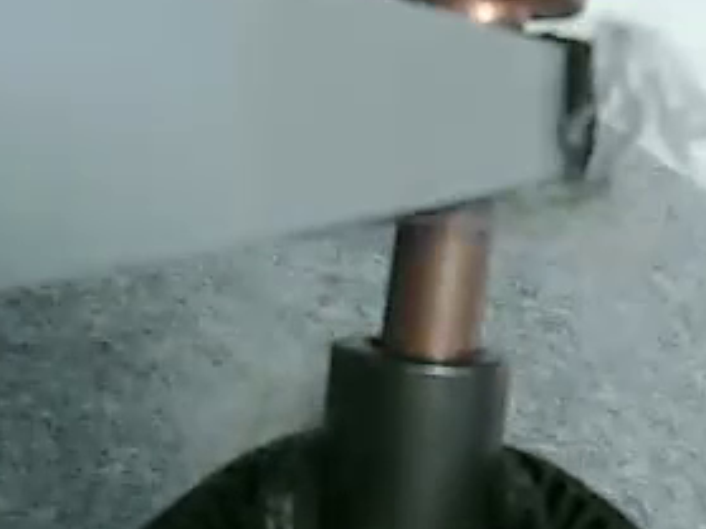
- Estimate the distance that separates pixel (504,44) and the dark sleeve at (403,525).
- 2.0 inches.
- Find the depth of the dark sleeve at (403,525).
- 4.6 inches.
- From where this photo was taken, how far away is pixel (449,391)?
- 4.6 inches.
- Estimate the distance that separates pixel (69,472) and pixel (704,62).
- 13.2 inches.
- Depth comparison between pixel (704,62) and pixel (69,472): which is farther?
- Pixel (704,62).
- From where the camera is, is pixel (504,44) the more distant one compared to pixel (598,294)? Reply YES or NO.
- NO.
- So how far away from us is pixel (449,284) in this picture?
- 4.8 inches.
